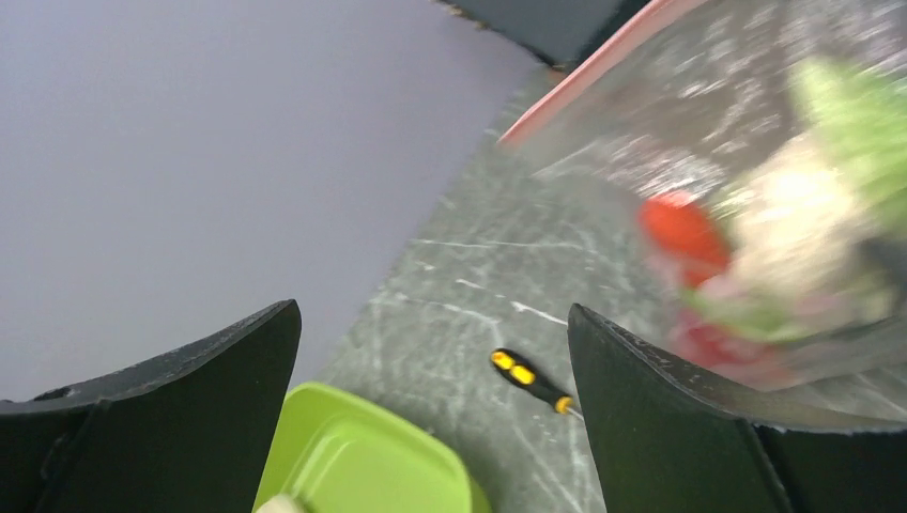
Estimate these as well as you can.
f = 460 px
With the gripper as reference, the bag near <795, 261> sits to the right.
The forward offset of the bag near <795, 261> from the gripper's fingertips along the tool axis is 47 mm.
